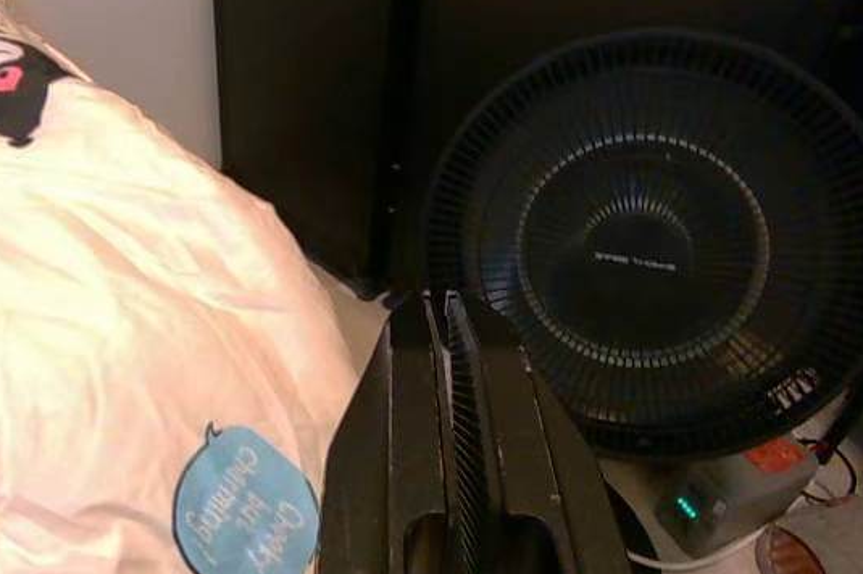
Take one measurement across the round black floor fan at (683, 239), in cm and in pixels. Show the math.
True span ≈ 33.8 cm
Endpoints: (516, 74), (837, 392)
Span in the image = sqrt((837 - 516)^2 + (392 - 74)^2) = 452 px
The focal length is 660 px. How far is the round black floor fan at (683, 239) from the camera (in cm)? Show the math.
Depth = focal length * true span / span in the image = 660 * 33.8 / 452 = 49.4 cm
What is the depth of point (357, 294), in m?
1.144
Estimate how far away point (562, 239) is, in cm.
54.0
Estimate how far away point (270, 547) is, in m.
0.324
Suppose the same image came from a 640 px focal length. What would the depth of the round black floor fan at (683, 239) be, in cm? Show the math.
Depth = focal length * true span / span in the image = 640 * 33.8 / 452 = 47.9 cm
